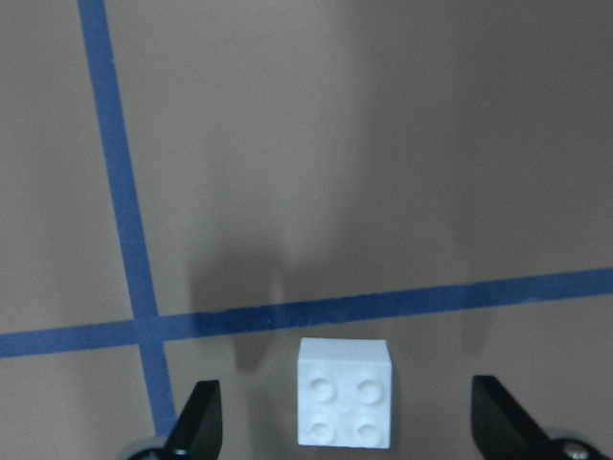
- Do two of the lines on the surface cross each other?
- Yes, two of the lines cross on the left side of the view.
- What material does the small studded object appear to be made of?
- It appears to be made of hard, smooth plastic.
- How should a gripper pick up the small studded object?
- The gripper should be centred over the object and closed gently on two opposite flat sides before lifting.
